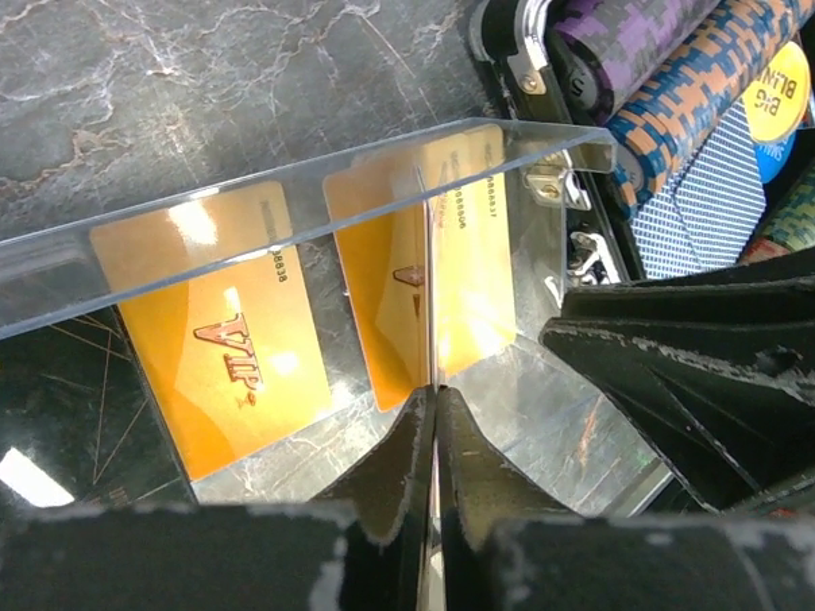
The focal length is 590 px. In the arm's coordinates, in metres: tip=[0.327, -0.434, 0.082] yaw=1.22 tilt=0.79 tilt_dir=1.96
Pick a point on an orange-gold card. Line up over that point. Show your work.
Orange-gold card: pixel (221, 329)
Going straight down, the gripper lands at: (319, 321)
Gap right in the image: about -0.033 m
Gap up in the image: about 0.006 m
Image right, in the arm's axes = (cos(yaw), sin(yaw)) = (cos(1.22), sin(1.22)) = (0.344, 0.939)
Image up, in the arm's axes = (-sin(yaw), cos(yaw)) = (-0.939, 0.344)
Move = gap right * image right + gap up * image up = -0.033 * (0.344, 0.939) + 0.006 * (-0.939, 0.344) = (-0.017, -0.029) m
Goal = tip + move = (0.327, -0.434) + (-0.017, -0.029) = (0.310, -0.463) m
Length of the move = sqrt((-0.017)^2 + (-0.029)^2) = 0.034 m
Lined up to begin with (within 0.02 m)? 0.034 >= 0.02, so no
